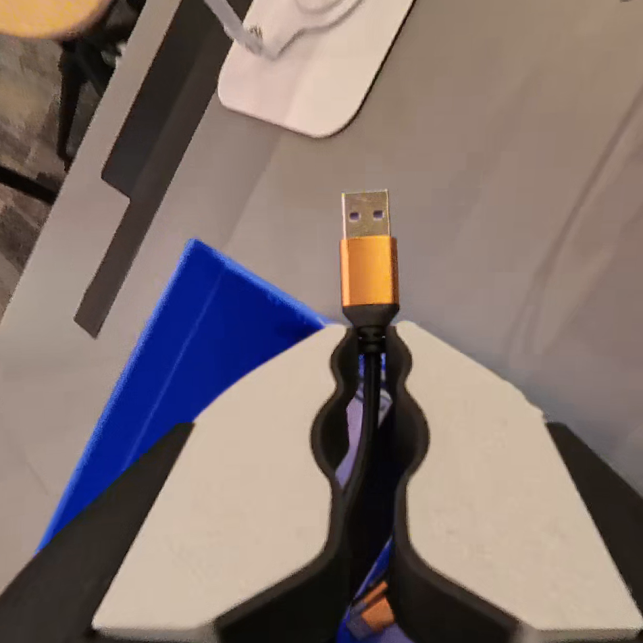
Seen from the camera, point (367,410) lies at a depth of 13.4 centimetres.
Of point (220,608) and point (142,172), the one in front from the camera's view is point (220,608).
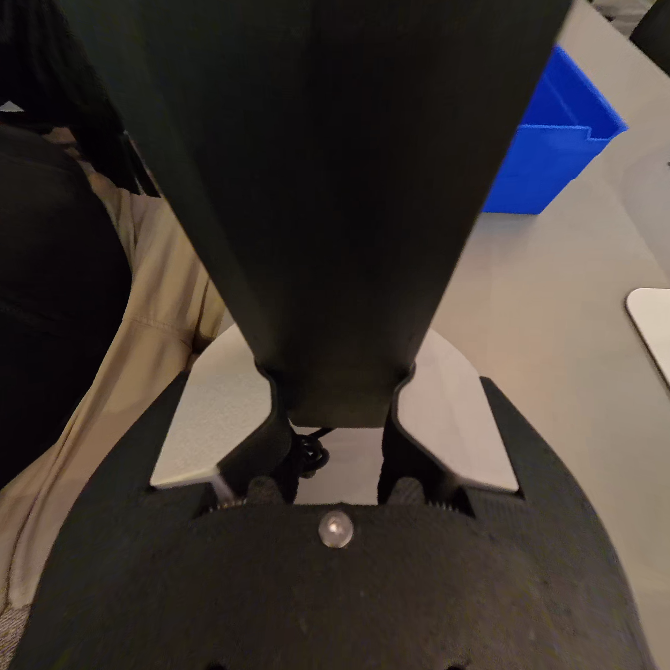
Seen from the camera, point (43,134) lies at a depth of 34.1 centimetres.
Of point (587,289) and point (9,405), the one in front from the camera's view is point (9,405).
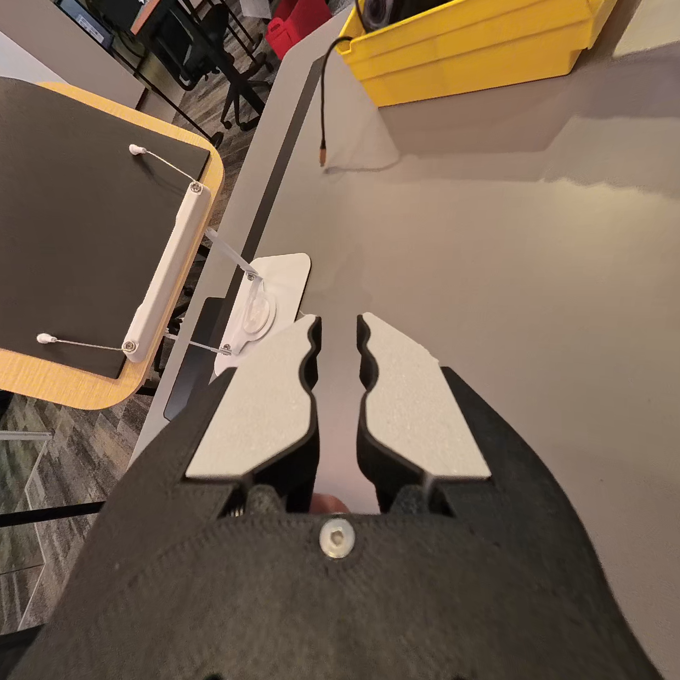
Seen from the camera, point (443,613) lies at a depth of 4.1 centimetres.
Of point (350,522) and point (499,324), the one in front from the camera's view is point (350,522).
